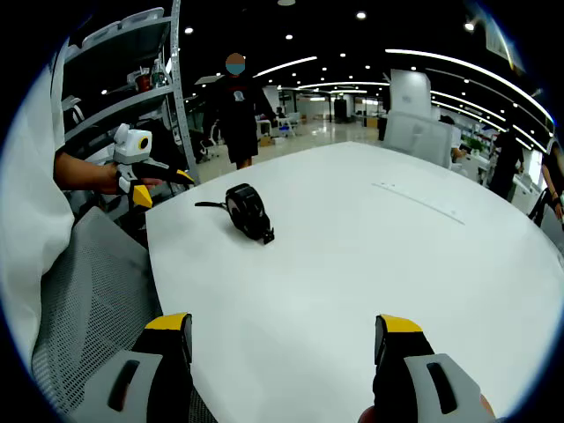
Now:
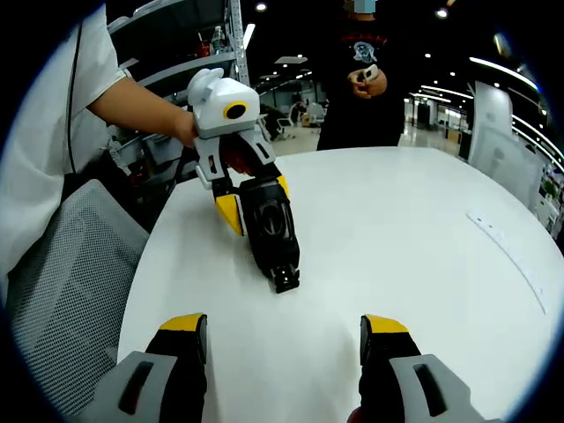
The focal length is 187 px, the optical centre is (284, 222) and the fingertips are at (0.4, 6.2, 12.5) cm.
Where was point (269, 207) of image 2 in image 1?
[250, 198]
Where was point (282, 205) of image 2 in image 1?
[256, 196]
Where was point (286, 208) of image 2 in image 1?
[258, 198]
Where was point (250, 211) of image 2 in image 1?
[241, 203]
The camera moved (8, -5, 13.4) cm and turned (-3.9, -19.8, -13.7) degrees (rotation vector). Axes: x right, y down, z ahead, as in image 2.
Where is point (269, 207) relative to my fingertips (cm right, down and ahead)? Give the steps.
In image 1: (250, 198)
Lens distortion: small
Without the rotation = (250, 198) rotated by (3.9, 19.8, 13.7) degrees = (323, 185)
Parallax in x = 323 - 269 = 54 px
Pixels from centre = 323 - 284 = 39 px
Depth = (focal length * move right - pixels from centre * move ahead) / parallax = (187 * 8 - 39 * 13.4) / 54 = (1496 - 522.6) / 54 = 973.4 / 54 = 18.0 cm
Right of the camera = (x - centre x) * depth / focal length = (269 - 284) * 18.0 / 187 = -1.4 cm
Down from the camera = (y - centre y) * depth / focal length = (207 - 222) * 18.0 / 187 = -1.4 cm
Offset = (right, down, depth) - fingertips = (-1.4, -1.4, 18.0) - (0.4, 6.2, 12.5) = (-1.8, -7.6, 5.5) cm
Would the fingertips close on that exact spot? no
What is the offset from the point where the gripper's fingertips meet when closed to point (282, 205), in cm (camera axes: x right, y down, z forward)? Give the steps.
In image 1: (256, 196)
Lens distortion: small
Without the rotation = (256, 196) rotated by (3.9, 19.8, 13.7) degrees = (330, 184)
Parallax in x = 330 - 282 = 48 px
Pixels from centre = 330 - 284 = 46 px
Depth = (focal length * move right - pixels from centre * move ahead) / parallax = (187 * 8 - 46 * 13.4) / 48 = (1496 - 616.4) / 48 = 879.6 / 48 = 18.3 cm
Right of the camera = (x - centre x) * depth / focal length = (282 - 284) * 18.3 / 187 = -0.2 cm
Down from the camera = (y - centre y) * depth / focal length = (205 - 222) * 18.3 / 187 = -1.7 cm
Offset = (right, down, depth) - fingertips = (-0.2, -1.7, 18.3) - (0.4, 6.2, 12.5) = (-0.6, -7.9, 5.8) cm
Would the fingertips close on that exact spot? no
